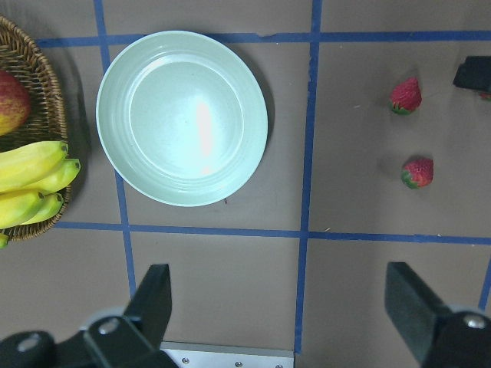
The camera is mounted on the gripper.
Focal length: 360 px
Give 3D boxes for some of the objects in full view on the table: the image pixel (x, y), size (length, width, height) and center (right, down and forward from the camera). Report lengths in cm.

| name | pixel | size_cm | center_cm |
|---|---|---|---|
| light green plate | [181, 117] | [19.0, 18.9, 2.4] | [-7.2, -7.0, 41.6] |

